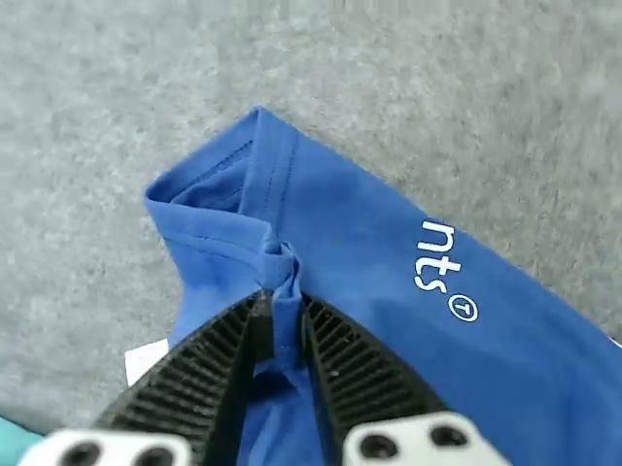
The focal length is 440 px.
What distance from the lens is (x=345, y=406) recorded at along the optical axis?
8.7cm

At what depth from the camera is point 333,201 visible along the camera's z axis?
177 millimetres

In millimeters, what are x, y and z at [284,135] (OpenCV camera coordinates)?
(-7, -37, 175)

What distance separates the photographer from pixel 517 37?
197 millimetres

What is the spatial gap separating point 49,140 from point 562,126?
0.745 ft

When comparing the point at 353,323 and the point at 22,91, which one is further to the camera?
the point at 22,91

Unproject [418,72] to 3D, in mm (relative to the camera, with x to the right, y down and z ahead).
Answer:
(52, -69, 197)

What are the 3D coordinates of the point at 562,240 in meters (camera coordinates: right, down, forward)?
(0.117, 0.005, 0.201)

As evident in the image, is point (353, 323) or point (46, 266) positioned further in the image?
point (46, 266)

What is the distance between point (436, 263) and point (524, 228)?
0.051m

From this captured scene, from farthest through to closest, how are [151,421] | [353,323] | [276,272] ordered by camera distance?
[276,272] → [353,323] → [151,421]

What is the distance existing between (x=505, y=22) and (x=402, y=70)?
50mm

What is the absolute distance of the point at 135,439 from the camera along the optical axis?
7.4 centimetres

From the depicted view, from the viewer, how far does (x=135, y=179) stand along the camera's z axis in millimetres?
196

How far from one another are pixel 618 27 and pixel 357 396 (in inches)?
8.34

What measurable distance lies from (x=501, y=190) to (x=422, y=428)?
5.96 inches

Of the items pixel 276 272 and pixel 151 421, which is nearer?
pixel 151 421

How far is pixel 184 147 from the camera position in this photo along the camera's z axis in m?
0.196

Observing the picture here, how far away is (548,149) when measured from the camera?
0.199 metres

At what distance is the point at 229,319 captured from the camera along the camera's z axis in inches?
4.61

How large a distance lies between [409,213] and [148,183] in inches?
4.48

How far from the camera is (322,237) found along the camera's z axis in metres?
0.176

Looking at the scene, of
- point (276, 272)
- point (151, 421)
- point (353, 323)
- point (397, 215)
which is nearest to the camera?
point (151, 421)
